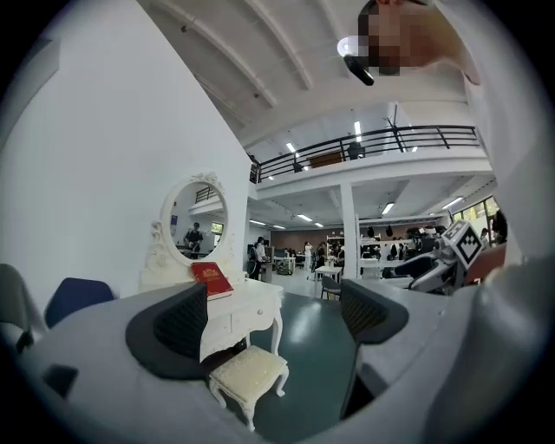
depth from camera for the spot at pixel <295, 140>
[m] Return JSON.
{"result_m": 5.291}
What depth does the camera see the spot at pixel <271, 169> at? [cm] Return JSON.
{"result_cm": 421.9}
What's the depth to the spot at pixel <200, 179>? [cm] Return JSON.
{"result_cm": 86.0}
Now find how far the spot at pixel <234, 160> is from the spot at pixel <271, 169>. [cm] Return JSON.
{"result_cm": 321.8}
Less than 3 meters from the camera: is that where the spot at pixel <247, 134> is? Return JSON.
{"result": false}
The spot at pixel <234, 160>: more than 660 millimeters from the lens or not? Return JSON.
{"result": true}
